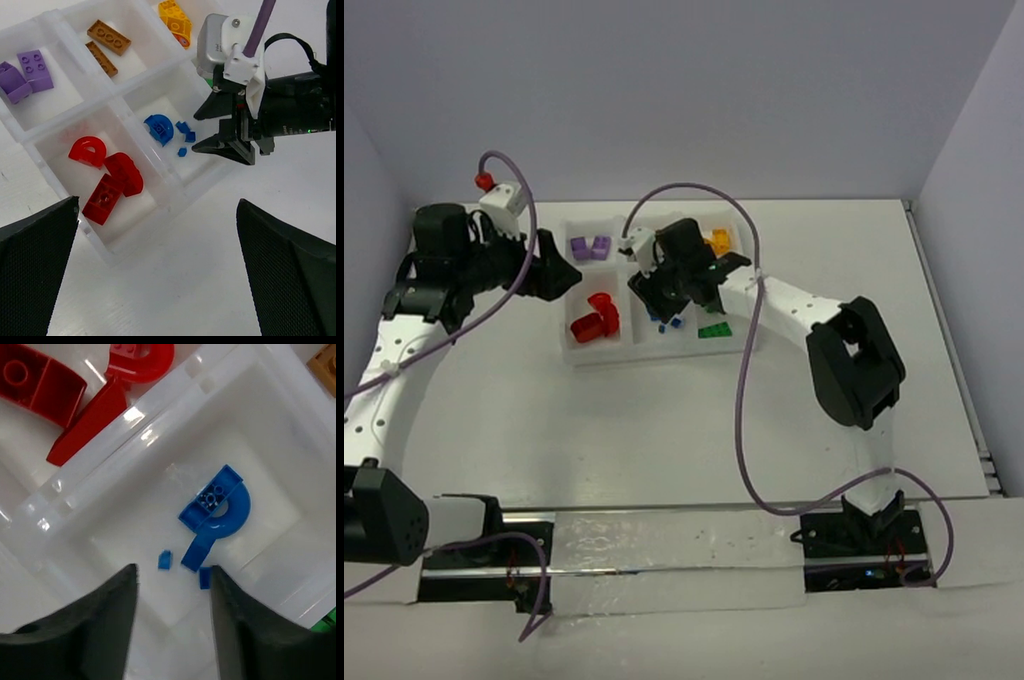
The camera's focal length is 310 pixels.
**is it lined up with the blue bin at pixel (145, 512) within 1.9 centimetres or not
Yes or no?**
No

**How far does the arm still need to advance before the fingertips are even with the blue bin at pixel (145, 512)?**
Approximately 7.5 centimetres

